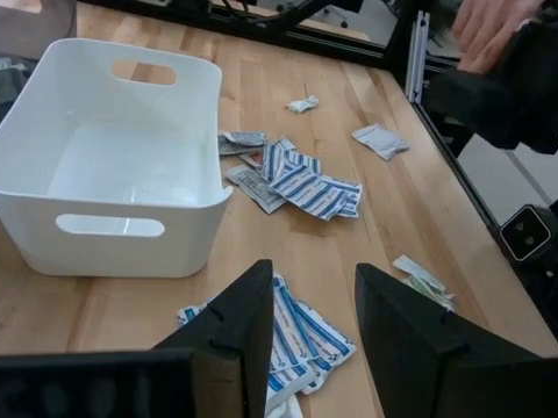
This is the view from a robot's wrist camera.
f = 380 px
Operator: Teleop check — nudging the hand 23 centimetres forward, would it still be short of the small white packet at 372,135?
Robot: Yes
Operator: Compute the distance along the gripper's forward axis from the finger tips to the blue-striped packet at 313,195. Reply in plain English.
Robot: Ignoring sideways offset, the blue-striped packet at 313,195 is ahead of the fingertips along the gripper's axis by 9.7 inches.
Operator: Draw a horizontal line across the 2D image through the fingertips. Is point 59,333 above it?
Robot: No.
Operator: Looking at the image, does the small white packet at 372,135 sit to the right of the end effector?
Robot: Yes
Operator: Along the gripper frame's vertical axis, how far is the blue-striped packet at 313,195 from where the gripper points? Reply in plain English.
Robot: The up/down offset of the blue-striped packet at 313,195 from the tool axis, in the gripper's own frame, is 2.1 inches down.
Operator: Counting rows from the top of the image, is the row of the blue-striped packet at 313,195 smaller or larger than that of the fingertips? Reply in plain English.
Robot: The row number is smaller for the blue-striped packet at 313,195.
